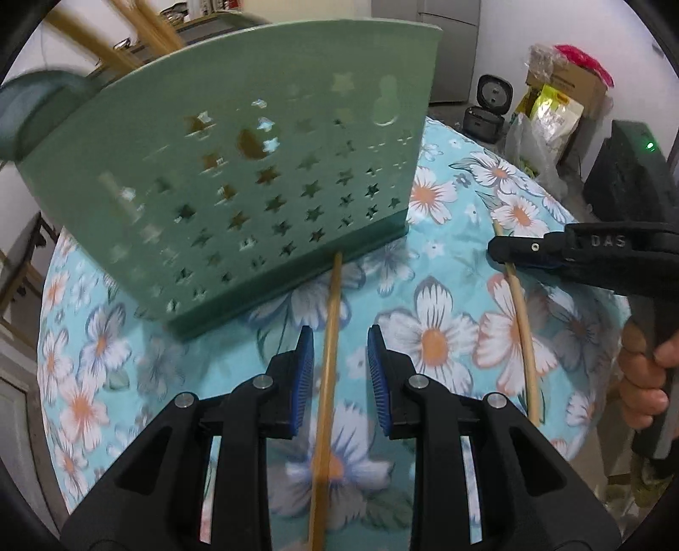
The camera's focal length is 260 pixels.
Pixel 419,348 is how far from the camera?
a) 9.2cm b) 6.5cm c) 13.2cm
c) 13.2cm
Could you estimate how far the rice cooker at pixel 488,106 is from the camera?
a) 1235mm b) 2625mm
a) 1235mm
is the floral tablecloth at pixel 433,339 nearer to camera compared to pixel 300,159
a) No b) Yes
a) No
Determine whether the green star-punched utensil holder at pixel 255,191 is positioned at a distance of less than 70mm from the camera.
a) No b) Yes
a) No
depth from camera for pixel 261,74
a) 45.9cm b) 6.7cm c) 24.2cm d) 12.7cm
b) 6.7cm
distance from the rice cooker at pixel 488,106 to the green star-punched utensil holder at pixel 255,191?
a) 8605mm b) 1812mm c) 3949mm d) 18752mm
b) 1812mm
